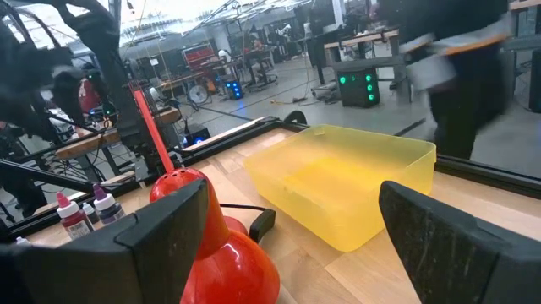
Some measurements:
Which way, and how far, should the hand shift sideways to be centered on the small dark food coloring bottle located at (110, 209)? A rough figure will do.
10 inches to the left.

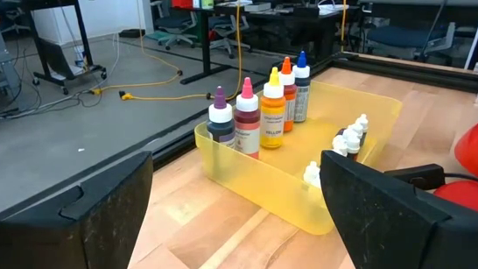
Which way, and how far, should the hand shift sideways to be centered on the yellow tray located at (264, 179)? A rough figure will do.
2 inches to the right.

